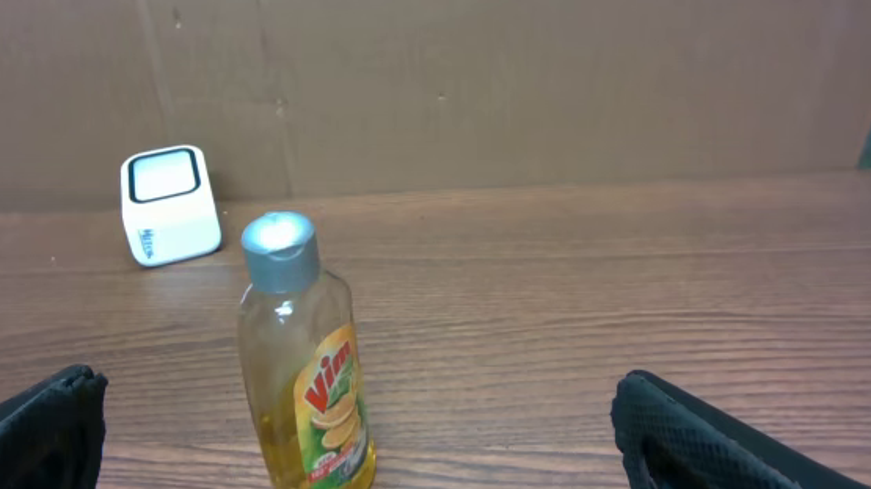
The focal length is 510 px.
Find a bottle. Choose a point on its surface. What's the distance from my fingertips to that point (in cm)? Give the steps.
Where the fingertips would meet: at (371, 394), depth ≈ 9.5 cm
Bottle: at (306, 359), depth ≈ 22.0 cm
Ahead = object depth - fingertip depth = 22.0 - 9.5 = 12.5 cm
Right of the fingertips ≈ -2.8 cm
Down from the fingertips ≈ 3.1 cm
Total distance = sqrt(ahead^2 + right^2 + down^2) = sqrt(12.5^2 + (-2.8)^2 + 3.1^2) = 13.2 cm
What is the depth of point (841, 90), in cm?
54.1
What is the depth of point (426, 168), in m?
0.63
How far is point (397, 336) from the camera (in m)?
0.39
